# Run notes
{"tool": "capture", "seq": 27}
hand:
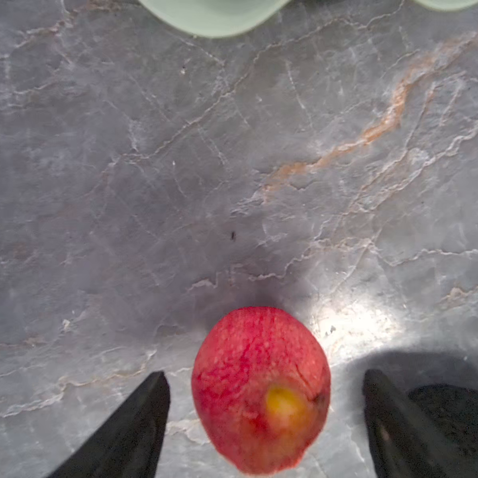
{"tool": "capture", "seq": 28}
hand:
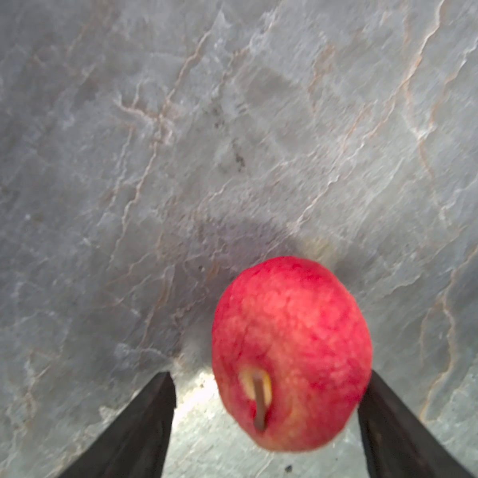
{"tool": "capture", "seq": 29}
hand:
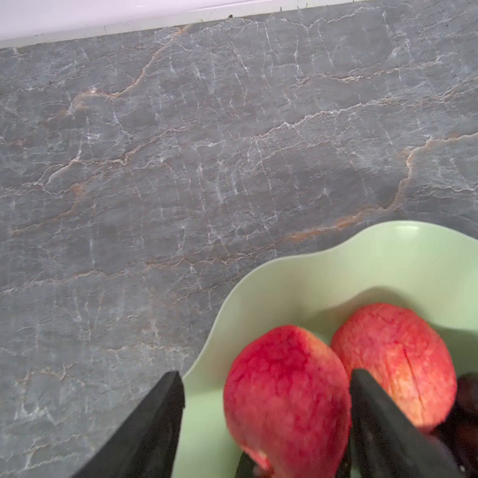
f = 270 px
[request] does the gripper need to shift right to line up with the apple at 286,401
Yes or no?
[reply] yes
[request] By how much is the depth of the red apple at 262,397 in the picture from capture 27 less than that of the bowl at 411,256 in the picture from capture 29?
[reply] 1.3 in
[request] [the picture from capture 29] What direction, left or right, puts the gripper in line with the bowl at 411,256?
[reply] right
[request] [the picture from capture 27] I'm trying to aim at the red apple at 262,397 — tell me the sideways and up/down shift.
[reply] right: 0.1 in and down: 0.1 in
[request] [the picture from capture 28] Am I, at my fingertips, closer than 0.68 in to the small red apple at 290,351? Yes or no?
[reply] no
